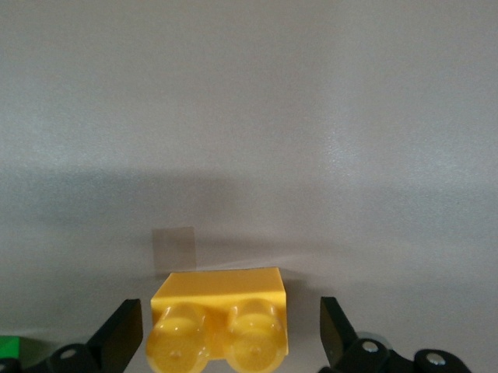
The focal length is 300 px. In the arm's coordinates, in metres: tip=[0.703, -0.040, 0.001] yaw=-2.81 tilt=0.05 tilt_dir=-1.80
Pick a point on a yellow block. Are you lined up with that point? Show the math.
Yellow block: at (212, 315)
Going straight down, the gripper lands at: (232, 303)
Offset right in the image ≈ -0.008 m
Offset up in the image ≈ 0.006 m (measured parallel to the ground, though from here the point appears below the landing spot)
Image right, in the arm's axes = (cos(yaw), sin(yaw)) = (cos(-2.81), sin(-2.81)) = (-0.946, -0.326)
Image up, in the arm's axes = (-sin(yaw), cos(yaw)) = (0.326, -0.946)
Move = offset right × image right + offset up × image up = -0.008 × (-0.946, -0.326) + 0.006 × (0.326, -0.946) = (0.010, -0.003) m
Goal = tip + move = (0.703, -0.040) + (0.010, -0.003) = (0.713, -0.043) m
Length of the move = √(0.010² + (-0.003)²) = 0.010 m
Lined up (within 0.02 m)? 0.010 < 0.02, so yes
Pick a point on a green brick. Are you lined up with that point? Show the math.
Green brick: at (12, 351)
Going straight down, the gripper lands at: (232, 303)
Offset right in the image ≈ -0.123 m
Offset up in the image ≈ -0.026 m
Image right, in the arm's axes = (cos(yaw), sin(yaw)) = (cos(-2.81), sin(-2.81)) = (-0.946, -0.326)
Image up, in the arm's axes = (-sin(yaw), cos(yaw)) = (0.326, -0.946)
Move = offset right × image right + offset up × image up = -0.123 × (-0.946, -0.326) + (-0.026) × (0.326, -0.946) = (0.108, 0.065) m
Goal = tip + move = (0.703, -0.040) + (0.108, 0.065) = (0.811, 0.025) m
Length of the move = √(0.108² + 0.065²) = 0.126 m
Lined up (within 0.02 m)? 0.126 ≥ 0.02, so no
